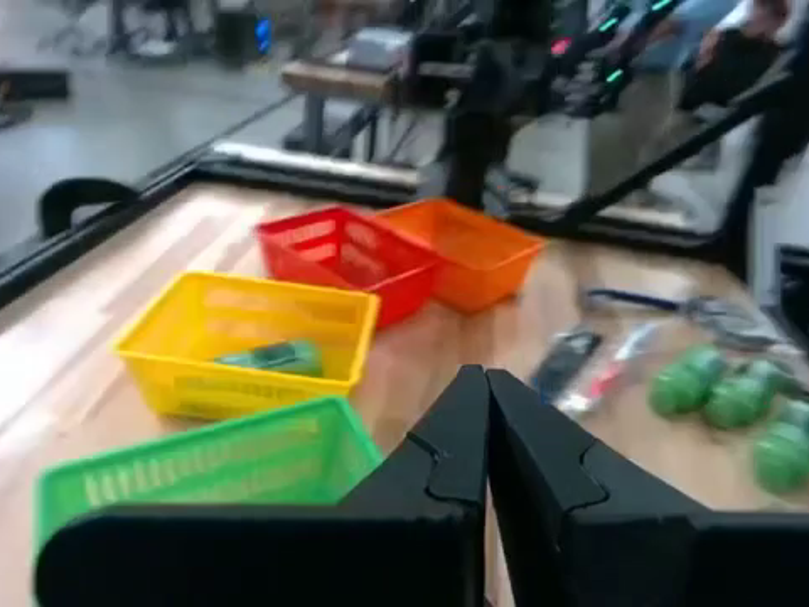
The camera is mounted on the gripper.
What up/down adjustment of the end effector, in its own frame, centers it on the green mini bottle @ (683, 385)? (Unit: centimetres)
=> 17.1 down
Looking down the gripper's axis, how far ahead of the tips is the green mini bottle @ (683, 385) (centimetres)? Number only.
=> 33.2
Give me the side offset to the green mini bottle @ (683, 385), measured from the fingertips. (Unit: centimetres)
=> 20.8 right
